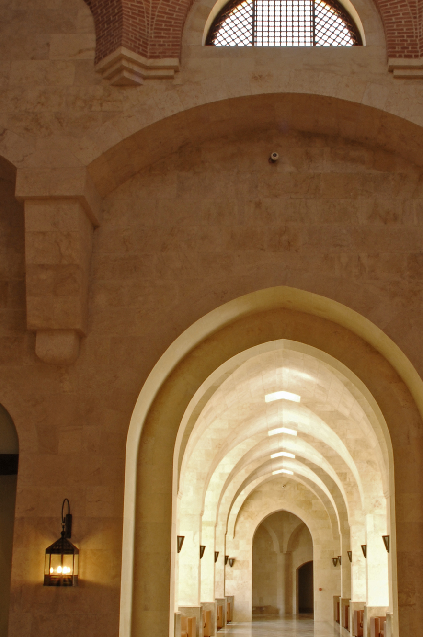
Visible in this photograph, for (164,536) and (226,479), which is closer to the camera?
(164,536)

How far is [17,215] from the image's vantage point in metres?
12.5

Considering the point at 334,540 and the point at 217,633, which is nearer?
the point at 217,633

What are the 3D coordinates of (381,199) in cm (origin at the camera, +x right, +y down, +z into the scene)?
(242, -169, 1209)

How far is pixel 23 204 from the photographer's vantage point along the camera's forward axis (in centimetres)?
1160

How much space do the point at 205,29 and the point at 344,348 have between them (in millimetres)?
4927

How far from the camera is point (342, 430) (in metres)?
21.9

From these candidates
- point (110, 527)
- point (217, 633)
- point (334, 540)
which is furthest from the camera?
point (334, 540)

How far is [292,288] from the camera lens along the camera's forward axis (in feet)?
38.7

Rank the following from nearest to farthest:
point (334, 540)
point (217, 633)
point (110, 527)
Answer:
point (110, 527)
point (217, 633)
point (334, 540)

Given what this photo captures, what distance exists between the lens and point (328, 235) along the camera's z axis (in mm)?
12006

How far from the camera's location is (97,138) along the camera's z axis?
11.7 metres

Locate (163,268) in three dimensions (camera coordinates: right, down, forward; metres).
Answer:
(-0.65, -0.68, 12.08)

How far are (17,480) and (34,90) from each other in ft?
17.2

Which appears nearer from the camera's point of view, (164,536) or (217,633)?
(164,536)

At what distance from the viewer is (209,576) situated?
2432cm

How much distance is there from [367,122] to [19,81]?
4763 mm

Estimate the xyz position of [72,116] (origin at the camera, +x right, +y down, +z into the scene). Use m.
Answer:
(-1.84, -2.70, 11.86)

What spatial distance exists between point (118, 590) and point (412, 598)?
155 inches

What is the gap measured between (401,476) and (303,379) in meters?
8.32

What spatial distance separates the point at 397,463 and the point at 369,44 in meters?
5.86

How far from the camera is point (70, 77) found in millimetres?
12075

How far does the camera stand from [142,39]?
468 inches
